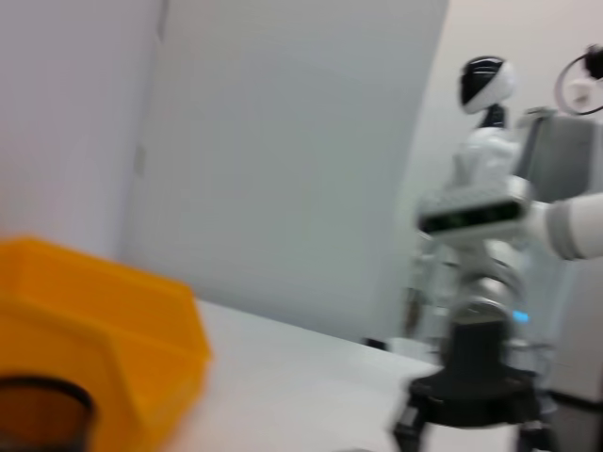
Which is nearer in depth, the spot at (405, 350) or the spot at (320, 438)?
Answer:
spot at (320, 438)
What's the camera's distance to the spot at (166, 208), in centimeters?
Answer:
90.6
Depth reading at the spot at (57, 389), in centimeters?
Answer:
36.7
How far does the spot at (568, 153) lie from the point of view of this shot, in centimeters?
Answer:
193.6
